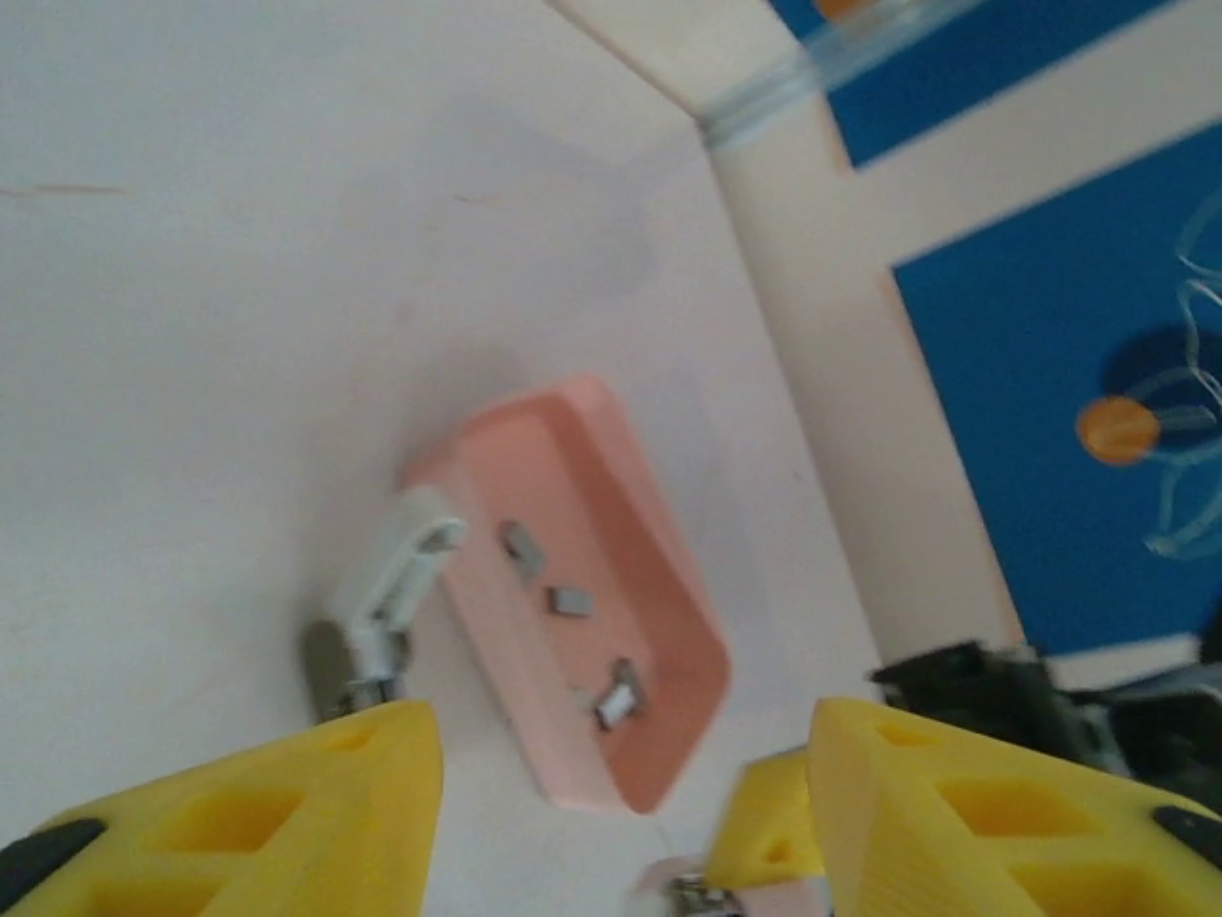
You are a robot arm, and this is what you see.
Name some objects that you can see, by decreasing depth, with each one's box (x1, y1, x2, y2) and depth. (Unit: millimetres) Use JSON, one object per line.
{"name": "orange round object", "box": [1077, 395, 1161, 466], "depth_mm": 683}
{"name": "pink plastic tray", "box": [407, 376, 729, 812], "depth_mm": 406}
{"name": "small gray metal block", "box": [594, 657, 645, 732], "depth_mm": 375}
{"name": "small gray metal block", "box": [548, 586, 594, 619], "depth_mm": 362}
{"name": "small gray metal block", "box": [500, 520, 546, 585], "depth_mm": 349}

